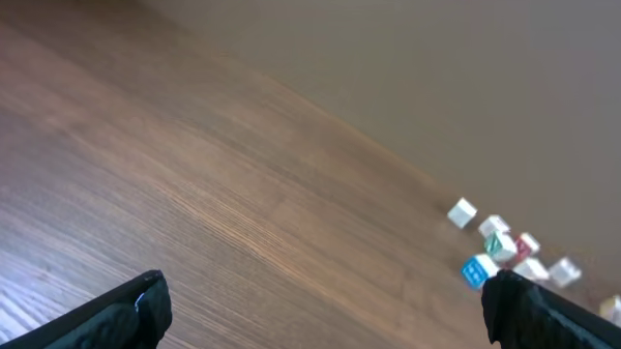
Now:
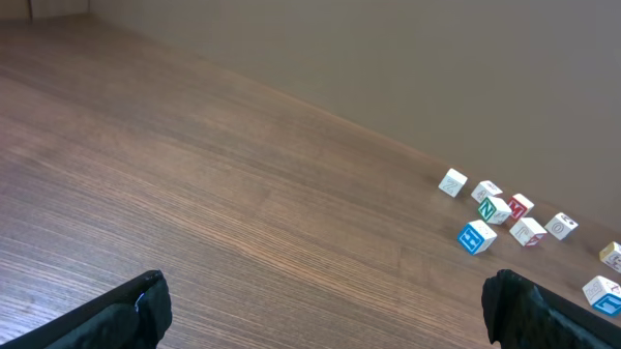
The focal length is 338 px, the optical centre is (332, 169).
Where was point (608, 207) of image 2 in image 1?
[613, 261]
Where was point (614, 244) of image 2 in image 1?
[615, 299]
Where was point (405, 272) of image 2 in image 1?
[407, 297]
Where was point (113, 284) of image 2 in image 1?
[125, 265]
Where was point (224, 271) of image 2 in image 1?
[232, 269]
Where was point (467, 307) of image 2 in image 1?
[464, 340]
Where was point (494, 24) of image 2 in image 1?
[524, 64]
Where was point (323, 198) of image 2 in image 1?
[335, 210]
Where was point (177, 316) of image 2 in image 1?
[183, 307]
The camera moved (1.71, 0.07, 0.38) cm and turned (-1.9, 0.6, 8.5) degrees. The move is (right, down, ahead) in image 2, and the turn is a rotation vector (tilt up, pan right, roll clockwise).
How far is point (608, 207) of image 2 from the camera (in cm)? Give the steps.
Same point in image 1: (613, 261)
Lens distortion: small
Corrected for the turn = (613, 261) rotated by (1.9, -0.6, -8.5) degrees = (615, 207)
Shift in x = 615 − 608 = 7 px, too small to triangulate
Depth by eye ≈ 62.7 cm
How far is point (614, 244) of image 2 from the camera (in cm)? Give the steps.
Same point in image 1: (615, 299)
Lens distortion: small
Corrected for the turn = (615, 299) rotated by (1.9, -0.6, -8.5) degrees = (621, 243)
Shift in x = 621 − 614 = 7 px, too small to triangulate
Depth by eye ≈ 53.2 cm
